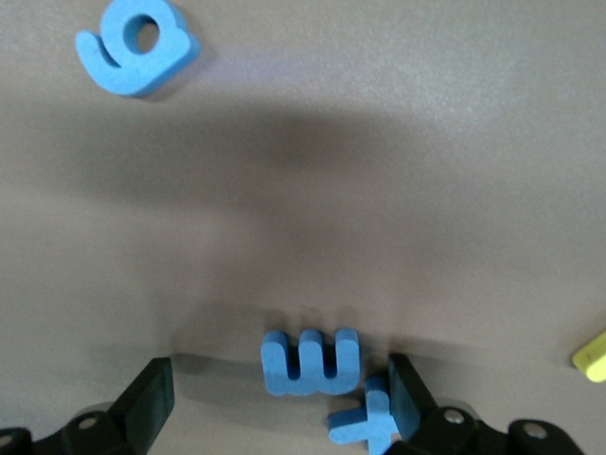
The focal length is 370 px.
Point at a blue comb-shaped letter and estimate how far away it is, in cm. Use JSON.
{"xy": [311, 362], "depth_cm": 13.3}
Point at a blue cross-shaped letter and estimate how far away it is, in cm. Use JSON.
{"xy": [365, 421], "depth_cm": 14.1}
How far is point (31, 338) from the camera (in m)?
0.147
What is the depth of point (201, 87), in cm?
11.6
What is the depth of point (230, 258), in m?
0.132
